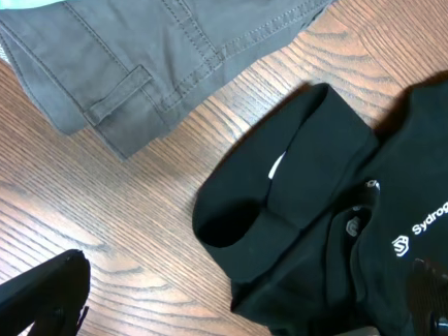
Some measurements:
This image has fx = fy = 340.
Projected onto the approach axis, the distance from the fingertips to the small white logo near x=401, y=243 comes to 0.19 m.
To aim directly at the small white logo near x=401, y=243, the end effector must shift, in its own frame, down.
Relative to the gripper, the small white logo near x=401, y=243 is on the right.
